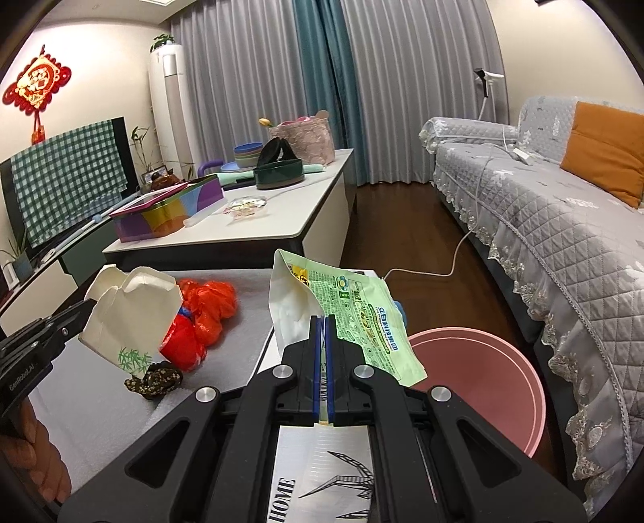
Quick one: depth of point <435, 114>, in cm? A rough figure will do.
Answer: Its depth is about 165cm.
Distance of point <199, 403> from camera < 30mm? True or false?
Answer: False
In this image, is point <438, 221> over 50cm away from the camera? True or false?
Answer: True
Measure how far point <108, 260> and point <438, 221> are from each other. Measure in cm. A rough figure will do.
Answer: I'd say 150cm.
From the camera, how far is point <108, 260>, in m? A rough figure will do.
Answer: Maybe 0.50m.
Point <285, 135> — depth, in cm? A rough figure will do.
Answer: Depth: 81cm.
